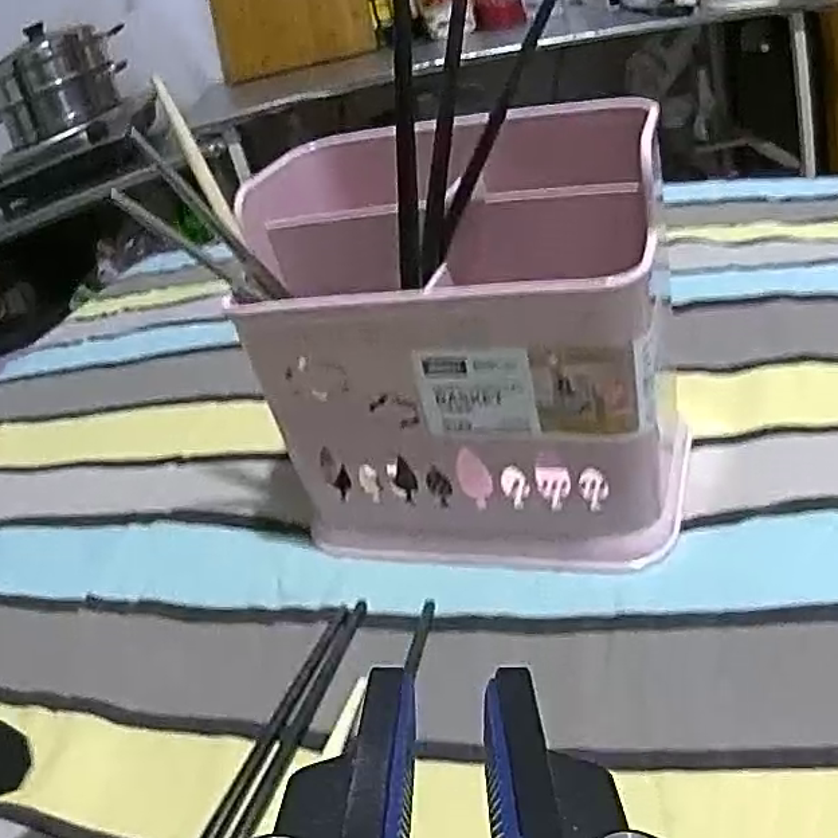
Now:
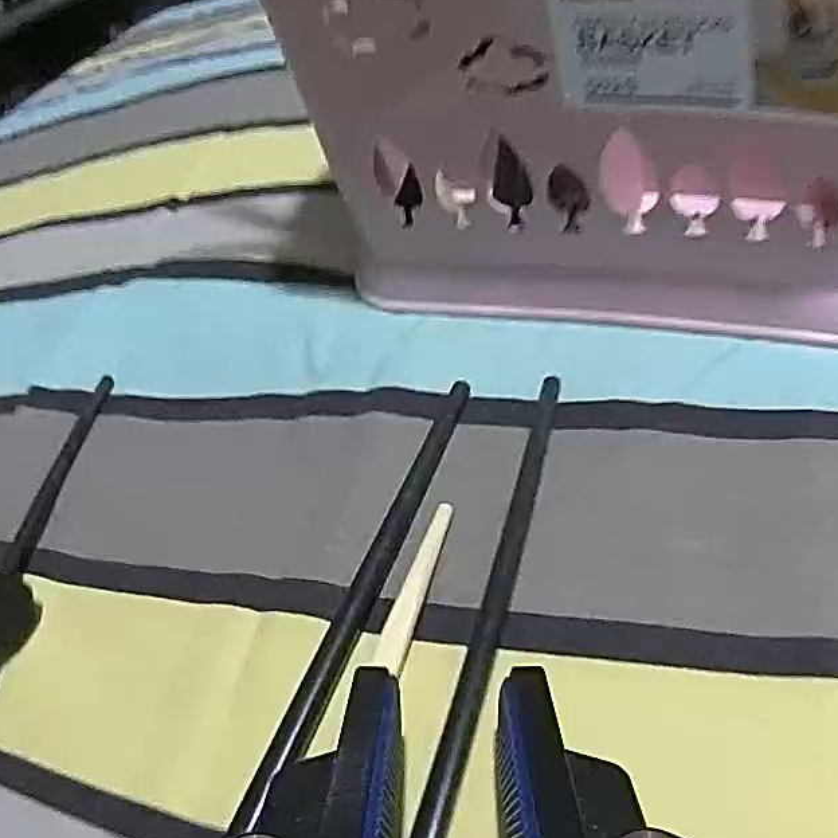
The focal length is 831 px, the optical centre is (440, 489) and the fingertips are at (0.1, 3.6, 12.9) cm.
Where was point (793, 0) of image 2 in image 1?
[555, 373]
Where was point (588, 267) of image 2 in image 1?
[455, 529]
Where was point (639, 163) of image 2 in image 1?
[479, 467]
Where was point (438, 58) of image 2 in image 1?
[356, 404]
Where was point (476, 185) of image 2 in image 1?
[383, 478]
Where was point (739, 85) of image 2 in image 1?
[531, 421]
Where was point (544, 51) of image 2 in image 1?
[416, 403]
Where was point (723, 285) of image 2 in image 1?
[539, 537]
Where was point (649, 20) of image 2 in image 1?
[475, 387]
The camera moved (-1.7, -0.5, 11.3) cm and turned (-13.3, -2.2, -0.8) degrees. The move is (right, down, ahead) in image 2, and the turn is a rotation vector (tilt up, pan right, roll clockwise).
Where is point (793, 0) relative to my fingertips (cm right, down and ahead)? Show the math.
Same point in image 1: (555, 373)
Lens distortion: too large to triangulate
Depth by eye ~ 11.7 cm
Right of the camera ~ 6.2 cm
Down from the camera ~ -8.5 cm
From the fingertips = (right, down, depth) - fingertips = (6.2, -8.5, 11.7) - (0.1, 3.6, 12.9) = (6.1, -12.1, -1.2) cm
Between the fingers? no
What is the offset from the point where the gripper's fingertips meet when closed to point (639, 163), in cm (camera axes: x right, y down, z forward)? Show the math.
Same point in image 1: (479, 467)
Lens distortion: too large to triangulate
Depth by eye ~ 15.9 cm
Right of the camera ~ 4.1 cm
Down from the camera ~ -6.8 cm
From the fingertips = (right, down, depth) - fingertips = (4.1, -6.8, 15.9) - (0.1, 3.6, 12.9) = (4.0, -10.4, 3.0) cm
Between the fingers? no
